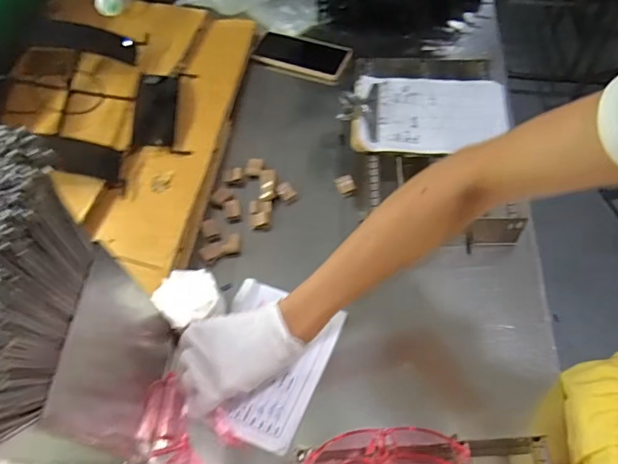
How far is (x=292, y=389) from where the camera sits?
537 millimetres

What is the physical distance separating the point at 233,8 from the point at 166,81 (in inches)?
8.40

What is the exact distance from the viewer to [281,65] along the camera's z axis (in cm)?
85.1

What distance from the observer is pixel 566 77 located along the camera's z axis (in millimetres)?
1841

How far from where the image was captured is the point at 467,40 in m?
0.859

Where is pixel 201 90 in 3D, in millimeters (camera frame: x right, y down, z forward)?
(-165, -222, 810)

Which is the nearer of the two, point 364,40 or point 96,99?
point 96,99

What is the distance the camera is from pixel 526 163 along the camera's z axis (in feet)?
1.140

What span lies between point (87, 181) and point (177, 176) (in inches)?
4.39

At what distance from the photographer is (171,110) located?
2.631 ft

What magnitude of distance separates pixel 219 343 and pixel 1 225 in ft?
0.739

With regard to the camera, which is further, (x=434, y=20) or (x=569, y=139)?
(x=434, y=20)

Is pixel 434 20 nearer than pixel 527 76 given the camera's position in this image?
Yes

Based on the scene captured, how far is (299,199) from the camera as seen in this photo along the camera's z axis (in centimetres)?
69.5

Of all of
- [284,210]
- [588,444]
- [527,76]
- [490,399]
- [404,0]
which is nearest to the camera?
[588,444]

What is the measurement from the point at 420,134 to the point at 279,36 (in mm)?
376

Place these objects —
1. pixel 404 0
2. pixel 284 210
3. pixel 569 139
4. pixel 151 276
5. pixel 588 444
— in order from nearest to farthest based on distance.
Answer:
pixel 569 139
pixel 588 444
pixel 151 276
pixel 284 210
pixel 404 0

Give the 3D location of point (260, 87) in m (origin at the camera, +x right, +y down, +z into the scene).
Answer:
(-0.078, -0.247, 0.867)

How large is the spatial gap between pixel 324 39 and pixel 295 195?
1.203ft

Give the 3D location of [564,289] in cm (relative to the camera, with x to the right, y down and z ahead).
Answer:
(86.5, 19.4, 153.8)

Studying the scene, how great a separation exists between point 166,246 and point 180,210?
0.211ft

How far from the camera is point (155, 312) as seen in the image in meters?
0.548

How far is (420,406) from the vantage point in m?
0.735
